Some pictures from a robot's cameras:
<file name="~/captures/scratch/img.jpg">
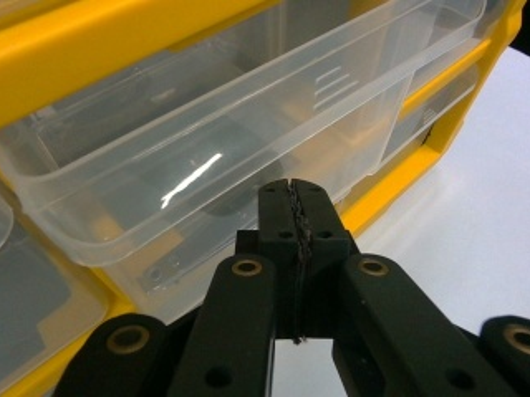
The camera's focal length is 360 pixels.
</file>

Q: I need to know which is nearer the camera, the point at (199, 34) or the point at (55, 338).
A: Going with the point at (199, 34).
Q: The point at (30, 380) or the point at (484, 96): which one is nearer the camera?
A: That would be the point at (30, 380).
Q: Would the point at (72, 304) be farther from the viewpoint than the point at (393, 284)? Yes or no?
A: Yes.
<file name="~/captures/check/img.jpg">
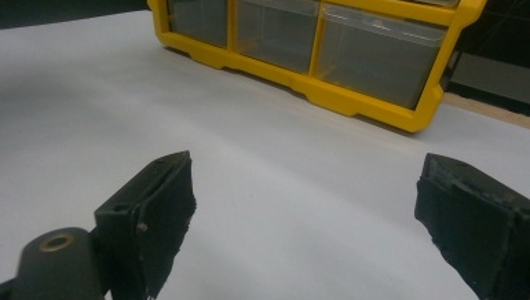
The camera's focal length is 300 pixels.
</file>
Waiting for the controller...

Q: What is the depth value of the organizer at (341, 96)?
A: Estimated at 0.318 m.
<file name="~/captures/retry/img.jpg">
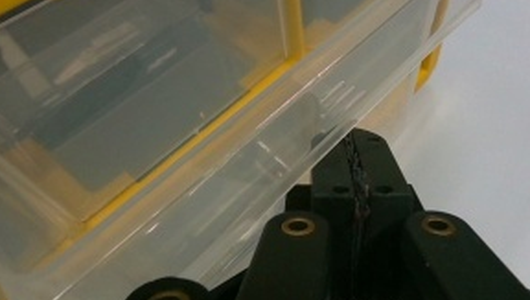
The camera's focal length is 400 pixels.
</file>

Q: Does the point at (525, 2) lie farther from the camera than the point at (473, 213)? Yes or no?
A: Yes.
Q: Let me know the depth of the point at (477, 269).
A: Depth: 0.060 m.
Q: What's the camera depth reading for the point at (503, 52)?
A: That's 0.325 m.
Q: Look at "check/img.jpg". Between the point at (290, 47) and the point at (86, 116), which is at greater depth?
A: The more distant is the point at (290, 47).
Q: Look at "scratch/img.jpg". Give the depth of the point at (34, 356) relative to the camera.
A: It's about 0.112 m away.
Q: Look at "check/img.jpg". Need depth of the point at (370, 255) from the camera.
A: That's 0.184 m.
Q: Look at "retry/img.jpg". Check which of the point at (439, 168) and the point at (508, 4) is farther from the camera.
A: the point at (508, 4)
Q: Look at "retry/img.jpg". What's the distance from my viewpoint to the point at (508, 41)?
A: Looks like 0.331 m.
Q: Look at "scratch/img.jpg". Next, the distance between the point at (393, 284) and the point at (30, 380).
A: That's roughly 0.116 m.
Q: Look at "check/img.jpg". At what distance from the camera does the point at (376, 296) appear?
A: I'd say 0.162 m.
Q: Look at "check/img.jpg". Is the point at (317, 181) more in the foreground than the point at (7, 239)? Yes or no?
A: No.
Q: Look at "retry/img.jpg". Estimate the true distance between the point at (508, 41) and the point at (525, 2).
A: roughly 0.059 m
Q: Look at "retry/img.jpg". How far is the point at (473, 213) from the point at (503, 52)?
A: That's roughly 0.161 m.
